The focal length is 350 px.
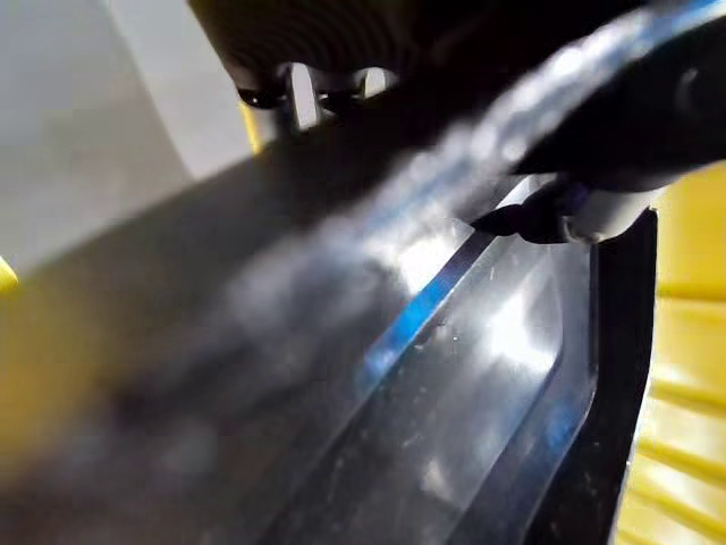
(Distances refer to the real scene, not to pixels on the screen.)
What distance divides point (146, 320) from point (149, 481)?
64 mm

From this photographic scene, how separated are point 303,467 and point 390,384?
0.032 metres

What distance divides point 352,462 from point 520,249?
3.75 inches

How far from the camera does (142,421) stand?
9.3 cm

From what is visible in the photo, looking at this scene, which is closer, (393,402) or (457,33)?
(457,33)

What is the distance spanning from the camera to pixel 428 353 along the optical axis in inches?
4.39

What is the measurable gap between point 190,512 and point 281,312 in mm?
91

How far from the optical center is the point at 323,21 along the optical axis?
0.157 feet

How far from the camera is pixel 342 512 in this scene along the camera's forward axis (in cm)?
10.0

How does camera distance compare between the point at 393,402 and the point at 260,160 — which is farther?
the point at 393,402

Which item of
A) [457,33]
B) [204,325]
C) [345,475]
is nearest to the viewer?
[457,33]

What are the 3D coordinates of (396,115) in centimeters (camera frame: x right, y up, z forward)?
(0.4, 2.6, 5.3)

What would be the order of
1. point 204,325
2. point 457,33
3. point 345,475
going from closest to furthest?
point 457,33, point 204,325, point 345,475

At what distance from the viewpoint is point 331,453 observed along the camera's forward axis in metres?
0.096

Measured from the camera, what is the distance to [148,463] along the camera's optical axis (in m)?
0.098

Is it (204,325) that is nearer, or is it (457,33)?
(457,33)

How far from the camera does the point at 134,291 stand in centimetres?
6.4

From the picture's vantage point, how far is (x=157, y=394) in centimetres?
6.7

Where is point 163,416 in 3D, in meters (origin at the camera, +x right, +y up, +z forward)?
(-0.059, -0.034, 0.100)

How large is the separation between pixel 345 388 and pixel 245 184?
55 mm

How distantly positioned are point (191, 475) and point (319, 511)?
0.049 metres

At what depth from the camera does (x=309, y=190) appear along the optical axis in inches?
2.13

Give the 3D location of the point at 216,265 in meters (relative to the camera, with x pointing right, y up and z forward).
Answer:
(-0.030, 0.005, 0.067)
